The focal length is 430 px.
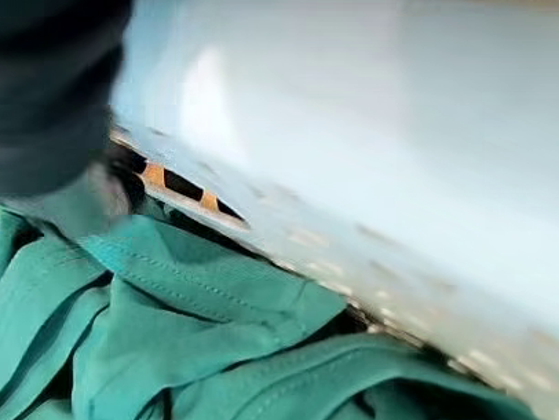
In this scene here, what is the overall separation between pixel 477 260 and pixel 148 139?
50 millimetres

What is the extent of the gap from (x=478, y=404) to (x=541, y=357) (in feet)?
0.217

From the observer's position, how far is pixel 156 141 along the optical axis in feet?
0.226

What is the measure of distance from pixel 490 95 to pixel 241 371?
0.321 ft

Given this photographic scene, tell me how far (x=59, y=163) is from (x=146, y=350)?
0.067 m

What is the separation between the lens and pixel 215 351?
0.122 metres

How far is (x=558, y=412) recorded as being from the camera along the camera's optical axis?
94 mm

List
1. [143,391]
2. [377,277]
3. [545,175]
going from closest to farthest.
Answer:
[545,175], [377,277], [143,391]

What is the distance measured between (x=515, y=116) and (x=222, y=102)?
0.033 meters

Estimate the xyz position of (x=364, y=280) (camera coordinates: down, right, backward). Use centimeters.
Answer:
(1.2, 1.4, -8.1)

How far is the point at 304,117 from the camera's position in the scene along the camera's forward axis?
55 millimetres

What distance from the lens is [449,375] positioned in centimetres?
10.9

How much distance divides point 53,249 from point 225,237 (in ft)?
0.210

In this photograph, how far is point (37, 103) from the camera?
0.185 ft

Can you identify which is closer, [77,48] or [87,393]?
[77,48]

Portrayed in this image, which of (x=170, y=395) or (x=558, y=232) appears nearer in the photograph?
(x=558, y=232)

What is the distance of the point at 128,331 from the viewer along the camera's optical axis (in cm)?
12.3

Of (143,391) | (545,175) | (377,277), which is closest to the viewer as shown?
(545,175)

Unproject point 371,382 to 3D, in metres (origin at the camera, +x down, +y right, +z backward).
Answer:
(0.043, 0.022, -0.118)

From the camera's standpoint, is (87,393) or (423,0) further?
(87,393)

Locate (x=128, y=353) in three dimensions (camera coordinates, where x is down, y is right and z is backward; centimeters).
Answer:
(4.1, -4.3, -12.1)

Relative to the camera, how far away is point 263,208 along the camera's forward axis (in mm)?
72

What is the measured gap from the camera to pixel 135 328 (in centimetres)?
12.3
